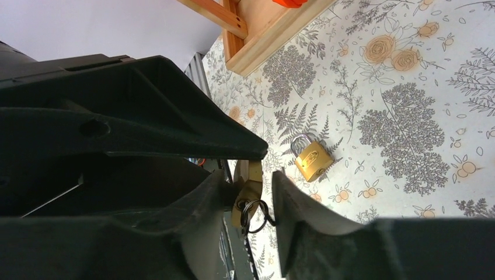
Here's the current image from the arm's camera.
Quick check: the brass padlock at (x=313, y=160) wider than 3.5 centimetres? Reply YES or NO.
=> YES
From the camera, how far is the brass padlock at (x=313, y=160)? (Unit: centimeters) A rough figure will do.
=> around 35 centimetres
